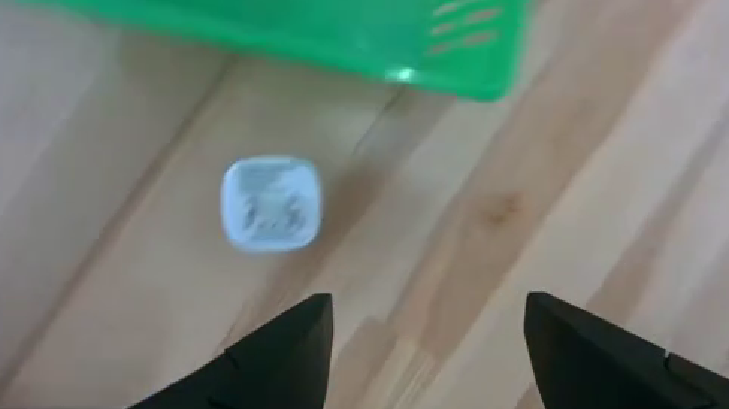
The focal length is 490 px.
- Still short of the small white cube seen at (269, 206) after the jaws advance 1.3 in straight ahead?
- yes
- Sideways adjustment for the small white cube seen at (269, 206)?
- left by 48 mm
